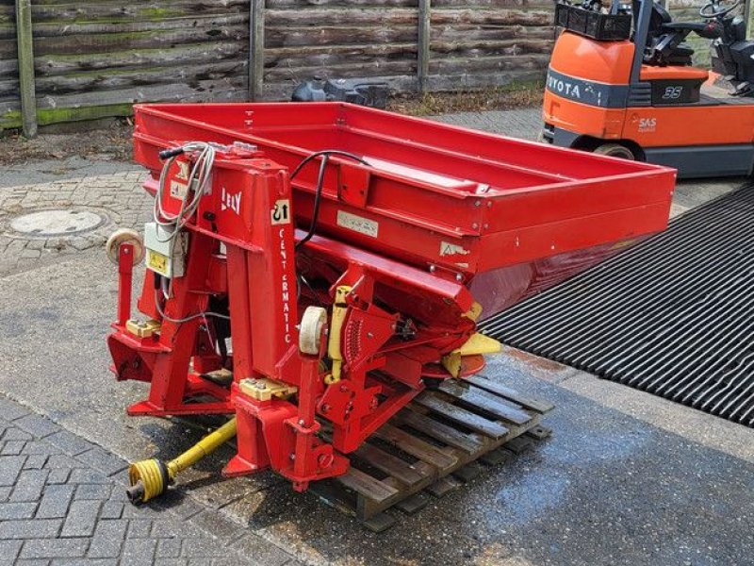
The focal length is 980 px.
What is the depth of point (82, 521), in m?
3.91
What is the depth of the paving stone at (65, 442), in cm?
446.9
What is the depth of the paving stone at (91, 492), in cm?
410.2
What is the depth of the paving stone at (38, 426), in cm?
460.2
